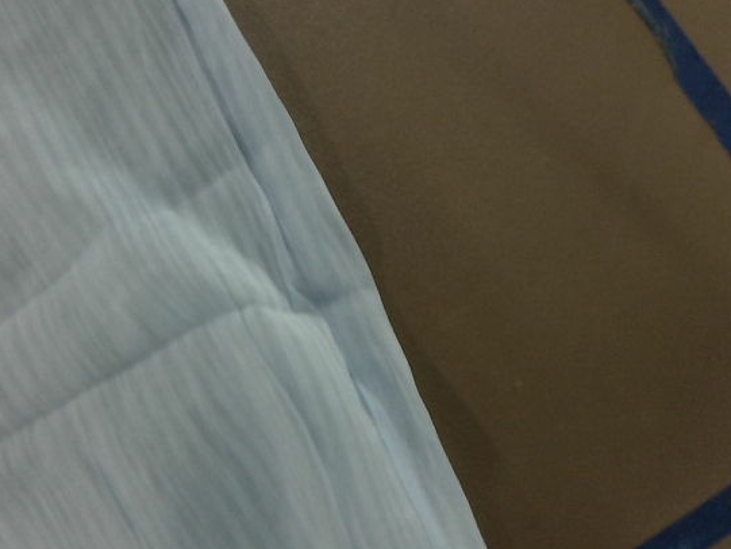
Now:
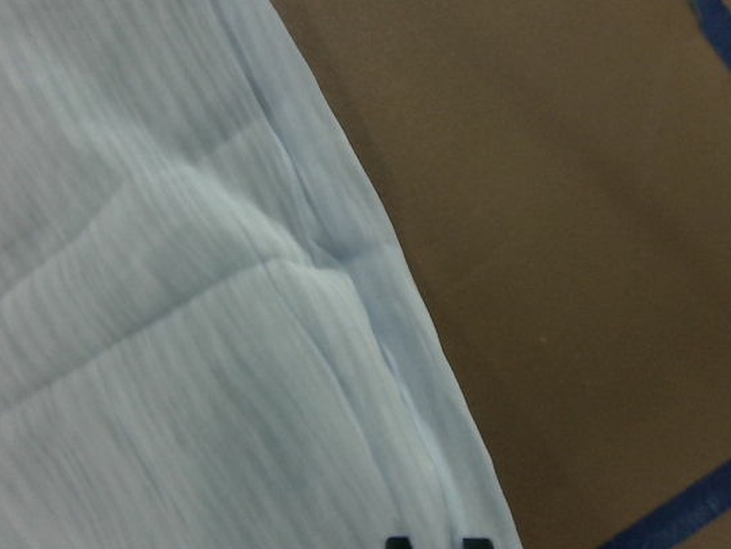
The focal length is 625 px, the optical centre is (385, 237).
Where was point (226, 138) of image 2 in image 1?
[207, 183]
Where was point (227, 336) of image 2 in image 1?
[204, 381]
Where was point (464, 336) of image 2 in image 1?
[439, 381]
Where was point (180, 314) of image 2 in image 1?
[158, 359]
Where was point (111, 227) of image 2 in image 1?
[92, 271]
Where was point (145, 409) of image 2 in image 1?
[122, 453]
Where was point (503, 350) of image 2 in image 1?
[478, 396]
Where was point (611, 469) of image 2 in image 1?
[584, 517]
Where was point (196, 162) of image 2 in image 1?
[177, 207]
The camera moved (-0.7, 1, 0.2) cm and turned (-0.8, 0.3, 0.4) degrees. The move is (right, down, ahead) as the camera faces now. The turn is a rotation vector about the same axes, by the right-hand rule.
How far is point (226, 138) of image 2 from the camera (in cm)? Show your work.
Same point in image 1: (207, 183)
Lens distortion: small
Corrected for the turn = (207, 183) rotated by (0.8, -0.3, -0.4) degrees = (203, 175)
Shift in y = 175 − 138 = 37 px
Pixels from centre = 175 − 237 = -62 px
Depth = (focal length × move down − pixels from centre × move ahead) / shift = (625 × 1 − (-62) × 0.2) / 37 = (625 − (-12.4)) / 37 = 637.4 / 37 = 17.2 cm
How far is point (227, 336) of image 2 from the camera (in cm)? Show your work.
Same point in image 1: (204, 381)
Lens distortion: small
Corrected for the turn = (204, 381) rotated by (0.8, -0.3, -0.4) degrees = (202, 373)
Shift in y = 373 − 336 = 37 px
Pixels from centre = 373 − 237 = 136 px
Depth = (focal length × move down − pixels from centre × move ahead) / shift = (625 × 1 − 136 × 0.2) / 37 = (625 − 27.2) / 37 = 597.8 / 37 = 16.2 cm
